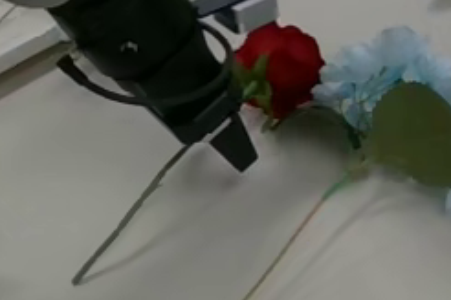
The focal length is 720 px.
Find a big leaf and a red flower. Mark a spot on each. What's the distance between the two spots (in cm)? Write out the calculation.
Big leaf: at (417, 132), depth ≈ 53.0 cm
Red flower: at (279, 70), depth ≈ 63.7 cm
Difference in the image plane ≈ 10.7 cm
Depth difference = 63.7 − 53.0 = 10.7 cm
Straight-line distance = √(difference in the image plane² + depth difference²) = √(10.7² + 10.7²) = 15.1 cm
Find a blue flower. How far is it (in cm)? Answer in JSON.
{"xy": [352, 83], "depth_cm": 59.9}
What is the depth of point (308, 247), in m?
0.577
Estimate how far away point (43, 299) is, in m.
0.629
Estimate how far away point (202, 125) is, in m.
0.552
